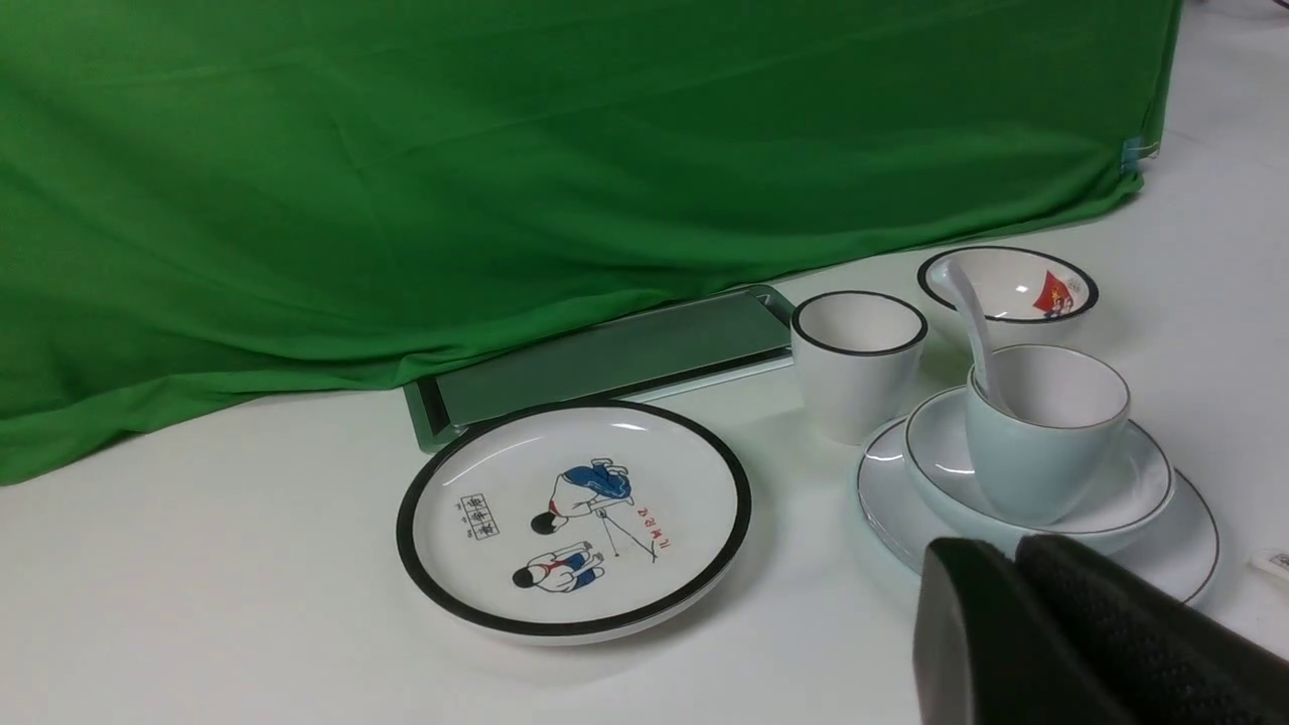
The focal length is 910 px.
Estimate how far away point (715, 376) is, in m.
0.635
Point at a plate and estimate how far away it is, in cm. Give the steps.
Position in the image: (575, 515)
Opposite edges: (396, 531), (750, 516)
Size in the image = sqrt((750 - 396)**2 + (531 - 516)**2) = 354 px
Real size ~ 18.6 cm
Depth = focal length * real size / size in the image = 910 * 18.6 / 354 = 47.8 cm
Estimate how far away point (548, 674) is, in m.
0.427
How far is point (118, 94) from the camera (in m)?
0.533
